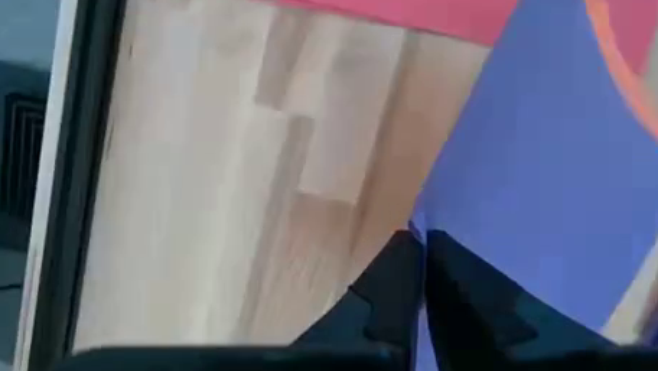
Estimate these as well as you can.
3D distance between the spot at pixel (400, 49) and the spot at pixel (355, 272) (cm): 16.1
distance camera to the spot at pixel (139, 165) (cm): 34.9
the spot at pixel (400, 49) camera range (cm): 30.6
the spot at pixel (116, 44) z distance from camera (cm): 33.0
